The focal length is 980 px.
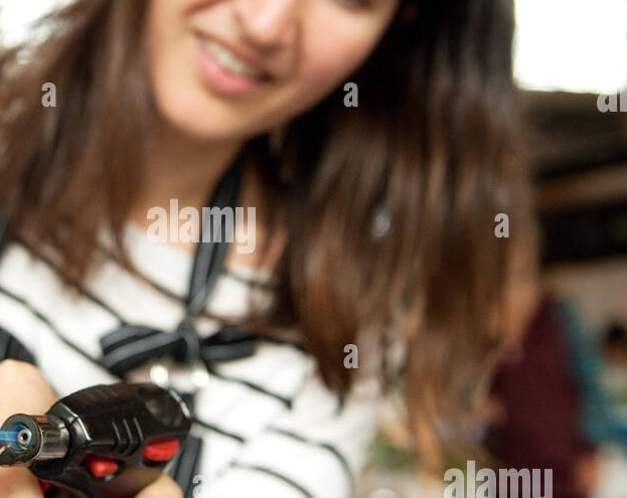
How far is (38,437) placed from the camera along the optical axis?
1.19 feet

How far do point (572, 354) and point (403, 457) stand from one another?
0.67 metres

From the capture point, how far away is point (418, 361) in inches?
32.1

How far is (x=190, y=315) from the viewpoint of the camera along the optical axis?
24.5 inches

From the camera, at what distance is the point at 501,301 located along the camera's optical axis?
90cm

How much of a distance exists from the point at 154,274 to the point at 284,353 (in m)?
0.13

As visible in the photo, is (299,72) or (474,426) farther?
(474,426)

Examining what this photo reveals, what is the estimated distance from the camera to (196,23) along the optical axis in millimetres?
638

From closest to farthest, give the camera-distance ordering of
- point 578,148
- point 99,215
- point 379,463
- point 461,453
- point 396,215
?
point 99,215
point 396,215
point 461,453
point 379,463
point 578,148

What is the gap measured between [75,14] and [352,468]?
1.44ft

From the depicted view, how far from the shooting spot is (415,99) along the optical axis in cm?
78

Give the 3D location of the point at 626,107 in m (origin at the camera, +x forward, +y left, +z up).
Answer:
(1.13, -0.34, 0.16)

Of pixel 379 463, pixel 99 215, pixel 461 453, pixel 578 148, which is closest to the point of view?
pixel 99 215

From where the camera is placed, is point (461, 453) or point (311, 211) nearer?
point (311, 211)

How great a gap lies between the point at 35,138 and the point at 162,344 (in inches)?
6.0

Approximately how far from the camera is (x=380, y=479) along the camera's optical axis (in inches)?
143

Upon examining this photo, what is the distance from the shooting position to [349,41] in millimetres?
668

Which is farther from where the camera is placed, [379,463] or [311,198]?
[379,463]

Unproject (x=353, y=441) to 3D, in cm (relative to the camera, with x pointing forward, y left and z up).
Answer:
(84, -3, -16)

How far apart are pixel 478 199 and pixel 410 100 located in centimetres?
10

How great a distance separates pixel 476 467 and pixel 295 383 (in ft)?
2.19

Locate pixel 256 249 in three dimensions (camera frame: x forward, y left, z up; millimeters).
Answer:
(684, 41, 0)

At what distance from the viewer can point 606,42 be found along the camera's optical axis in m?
1.21
